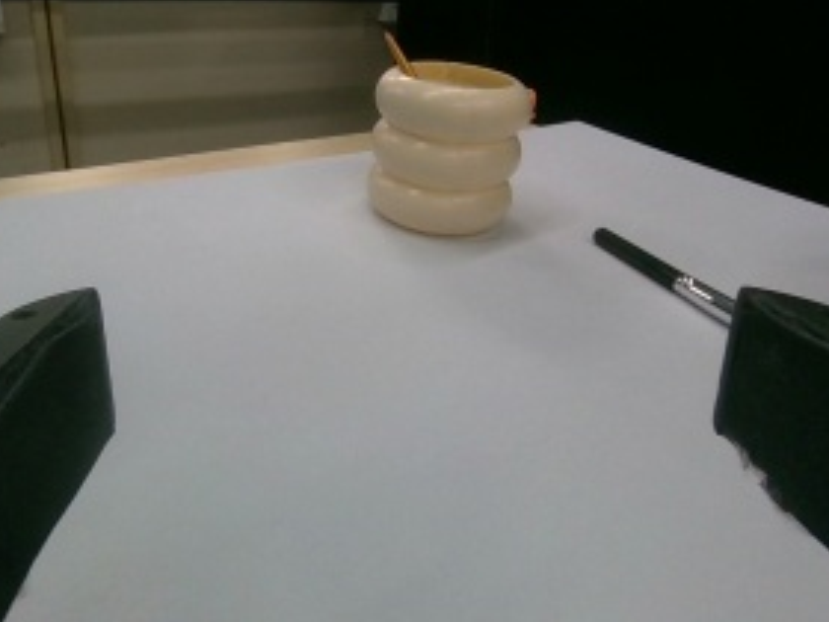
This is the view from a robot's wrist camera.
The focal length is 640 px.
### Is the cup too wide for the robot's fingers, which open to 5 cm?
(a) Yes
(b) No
(a) Yes

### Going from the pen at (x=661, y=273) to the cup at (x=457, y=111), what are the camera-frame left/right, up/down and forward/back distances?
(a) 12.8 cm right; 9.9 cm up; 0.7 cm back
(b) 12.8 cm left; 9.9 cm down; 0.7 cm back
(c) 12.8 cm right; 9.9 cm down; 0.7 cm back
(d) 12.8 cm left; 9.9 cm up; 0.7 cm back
(d) 12.8 cm left; 9.9 cm up; 0.7 cm back

